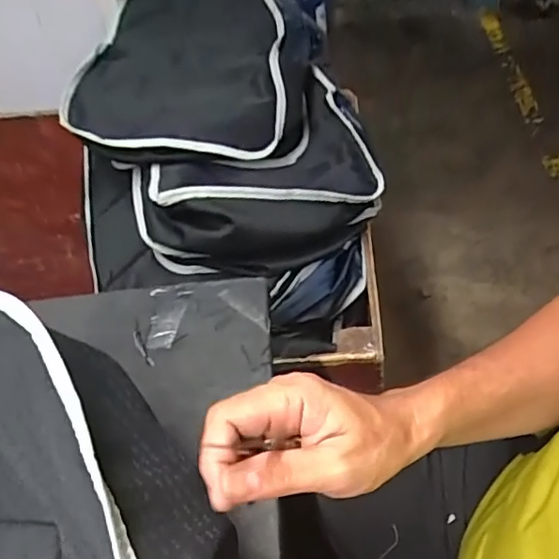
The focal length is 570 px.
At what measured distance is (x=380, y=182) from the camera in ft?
2.532

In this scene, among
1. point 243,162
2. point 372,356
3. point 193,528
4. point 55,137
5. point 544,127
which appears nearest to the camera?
point 193,528

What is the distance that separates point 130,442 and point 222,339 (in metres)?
0.183

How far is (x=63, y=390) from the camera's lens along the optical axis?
31.8 centimetres

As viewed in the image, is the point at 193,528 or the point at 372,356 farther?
the point at 372,356

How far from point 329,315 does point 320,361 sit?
0.397 feet

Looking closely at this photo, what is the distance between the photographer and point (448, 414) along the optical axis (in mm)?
350

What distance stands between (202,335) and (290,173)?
1.404 feet

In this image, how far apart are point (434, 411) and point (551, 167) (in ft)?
5.696

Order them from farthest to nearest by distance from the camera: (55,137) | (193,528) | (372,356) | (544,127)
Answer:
(544,127), (55,137), (372,356), (193,528)

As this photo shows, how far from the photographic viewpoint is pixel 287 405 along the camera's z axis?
12.02 inches

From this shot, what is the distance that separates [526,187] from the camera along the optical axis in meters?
1.846

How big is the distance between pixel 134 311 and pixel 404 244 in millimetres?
1225

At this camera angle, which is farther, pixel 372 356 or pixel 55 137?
pixel 55 137

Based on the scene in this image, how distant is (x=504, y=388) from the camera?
1.219 feet

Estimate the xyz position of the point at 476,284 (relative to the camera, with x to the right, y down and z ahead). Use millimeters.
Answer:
(578, 14, 1626)

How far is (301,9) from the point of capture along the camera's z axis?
229.7 centimetres

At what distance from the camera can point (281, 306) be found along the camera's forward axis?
0.757 meters

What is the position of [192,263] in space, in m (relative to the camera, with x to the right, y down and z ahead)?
(-0.116, -0.017, 0.808)

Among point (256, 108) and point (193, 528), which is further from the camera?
point (256, 108)

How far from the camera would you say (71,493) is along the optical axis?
308 millimetres

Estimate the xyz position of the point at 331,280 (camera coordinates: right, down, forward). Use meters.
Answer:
(0.072, 0.004, 0.778)

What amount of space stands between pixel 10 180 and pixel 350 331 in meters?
0.893
